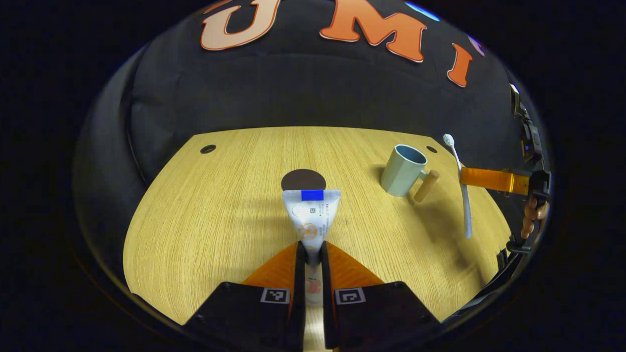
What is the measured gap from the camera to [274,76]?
0.509 meters

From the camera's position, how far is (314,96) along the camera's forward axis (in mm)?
596

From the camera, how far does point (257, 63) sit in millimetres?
452

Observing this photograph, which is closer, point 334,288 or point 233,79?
point 334,288

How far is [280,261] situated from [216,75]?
76.1cm

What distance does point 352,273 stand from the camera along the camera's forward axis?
8.5 cm

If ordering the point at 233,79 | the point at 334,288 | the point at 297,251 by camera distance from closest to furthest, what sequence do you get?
the point at 334,288
the point at 297,251
the point at 233,79

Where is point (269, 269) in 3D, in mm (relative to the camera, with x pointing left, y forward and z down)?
(30, 89, 73)

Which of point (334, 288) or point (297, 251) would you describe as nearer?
point (334, 288)

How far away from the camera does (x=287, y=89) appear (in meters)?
0.562

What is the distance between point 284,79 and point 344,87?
248 millimetres

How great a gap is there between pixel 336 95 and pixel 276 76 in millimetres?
265

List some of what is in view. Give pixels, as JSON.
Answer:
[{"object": "upright cup", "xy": [404, 170]}]

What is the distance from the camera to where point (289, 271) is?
0.291 feet

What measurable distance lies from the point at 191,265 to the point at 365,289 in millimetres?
322

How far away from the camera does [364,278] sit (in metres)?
0.078

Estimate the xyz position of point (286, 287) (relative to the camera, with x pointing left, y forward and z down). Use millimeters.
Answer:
(15, 70, 72)

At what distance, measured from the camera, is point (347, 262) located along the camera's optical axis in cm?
10.0
